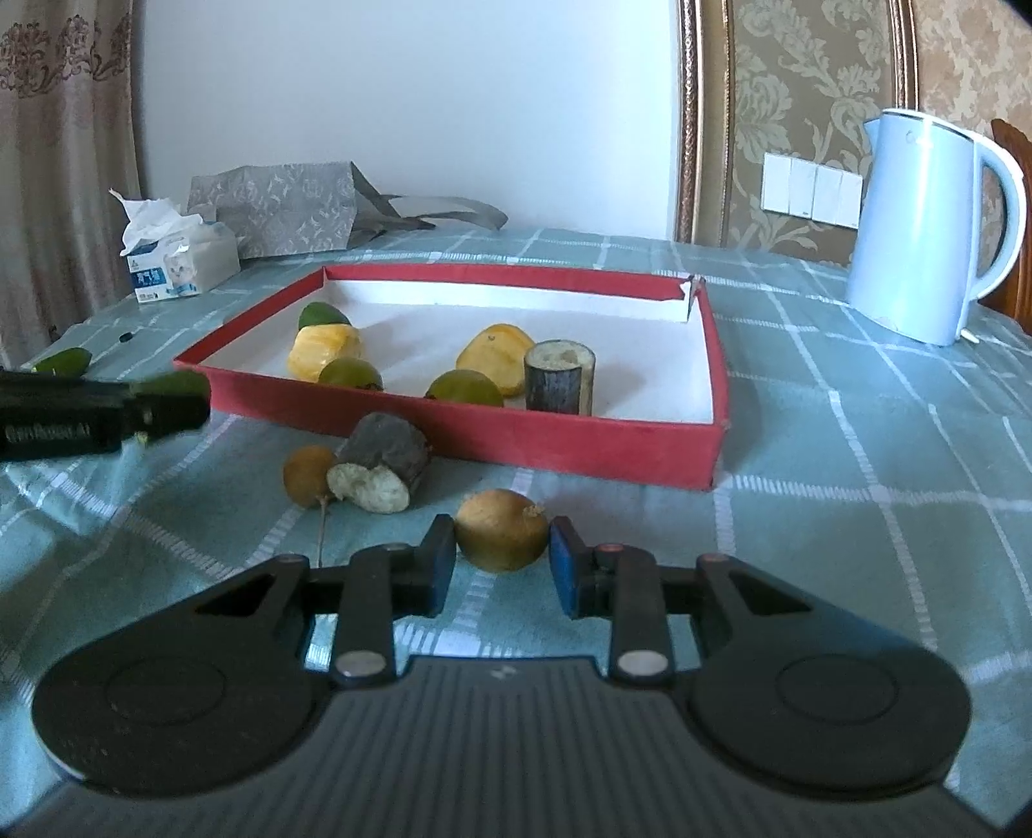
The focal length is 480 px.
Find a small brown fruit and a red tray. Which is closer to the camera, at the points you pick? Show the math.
Small brown fruit: at (500, 528), depth ≈ 13.6 cm
Red tray: at (614, 449), depth ≈ 19.6 cm
Comparison: 13.6 < 19.6
Closer to the camera: small brown fruit
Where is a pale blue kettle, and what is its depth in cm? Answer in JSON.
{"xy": [887, 280], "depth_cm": 35.9}
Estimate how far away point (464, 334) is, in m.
0.336
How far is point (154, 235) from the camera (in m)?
0.466
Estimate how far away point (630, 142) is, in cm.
68.8
